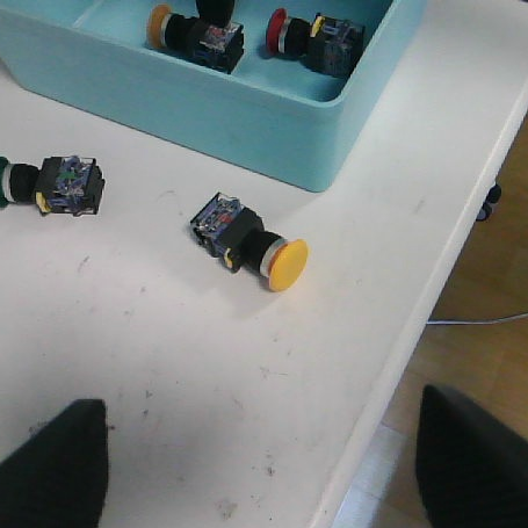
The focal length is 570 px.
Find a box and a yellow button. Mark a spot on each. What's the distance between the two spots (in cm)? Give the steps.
Box: at (284, 121), depth: about 35.7 cm
Yellow button: at (290, 260), depth: about 36.4 cm
Offset in the image plane: about 8.8 cm
Depth offset = 36.4 - 35.7 = 0.7 cm
Distance = sqrt(offset in the image plane^2 + depth offset^2) = sqrt(8.8^2 + 0.7^2) = 8.8 cm
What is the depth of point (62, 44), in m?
0.401
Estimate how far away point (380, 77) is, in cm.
42.1
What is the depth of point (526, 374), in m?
1.134
